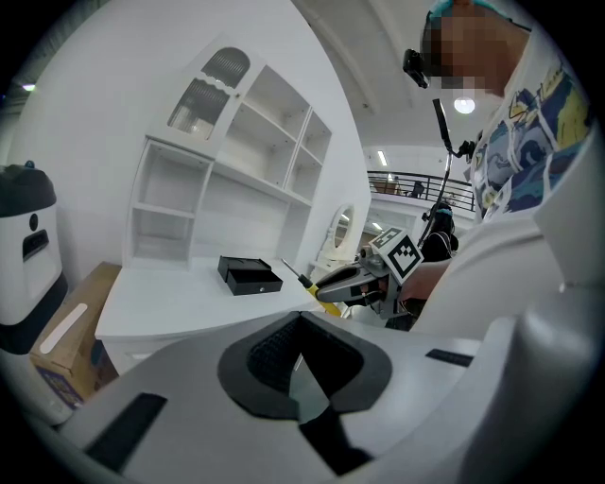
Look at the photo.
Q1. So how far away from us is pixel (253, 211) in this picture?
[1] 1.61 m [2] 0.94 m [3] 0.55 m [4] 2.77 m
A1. 2

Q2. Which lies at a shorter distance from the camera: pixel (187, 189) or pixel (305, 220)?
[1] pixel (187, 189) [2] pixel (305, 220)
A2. 1

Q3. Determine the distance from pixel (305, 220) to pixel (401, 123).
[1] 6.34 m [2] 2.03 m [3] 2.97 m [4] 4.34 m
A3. 4

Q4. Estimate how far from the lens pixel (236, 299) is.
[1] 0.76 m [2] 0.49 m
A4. 2

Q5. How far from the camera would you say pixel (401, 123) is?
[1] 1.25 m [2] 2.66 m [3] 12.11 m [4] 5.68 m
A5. 2

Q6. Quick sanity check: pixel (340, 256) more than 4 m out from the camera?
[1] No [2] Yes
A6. 1

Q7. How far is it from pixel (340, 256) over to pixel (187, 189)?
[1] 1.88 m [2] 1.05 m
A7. 1

